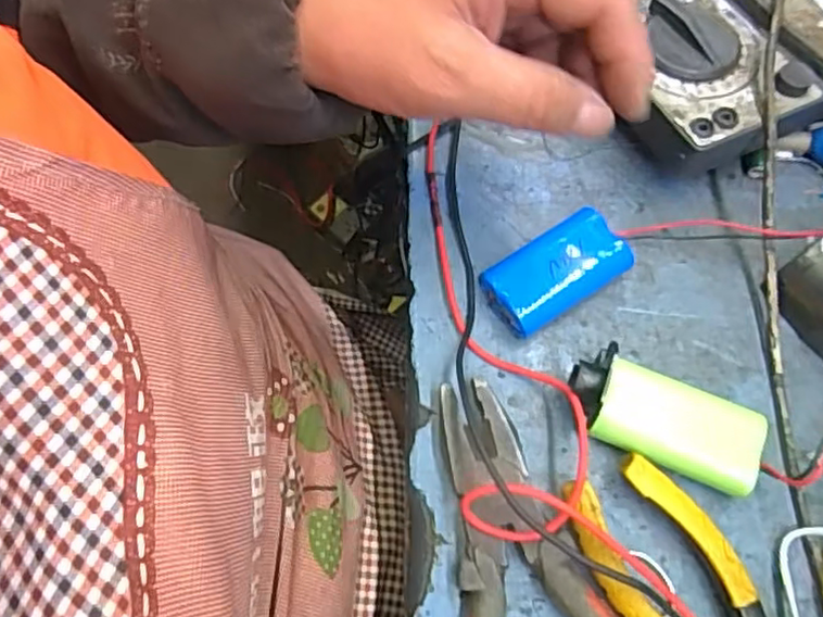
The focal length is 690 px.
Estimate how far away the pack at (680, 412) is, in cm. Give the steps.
Edges: (570, 376), (761, 465)
True size ≈ 9.1 cm
Size in the image = √((761 − 570)² + (465 − 376)²) = 211 px
Depth = focal length × true size / size in the image = 690 × 9.1 / 211 = 29.8 cm
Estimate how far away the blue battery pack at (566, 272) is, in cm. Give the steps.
Edges: (499, 313), (619, 236)
True size ≈ 6.9 cm
Size in the image = √((619 − 499)² + (313 − 236)²) = 143 px
Depth = focal length × true size / size in the image = 690 × 6.9 / 143 = 33.3 cm
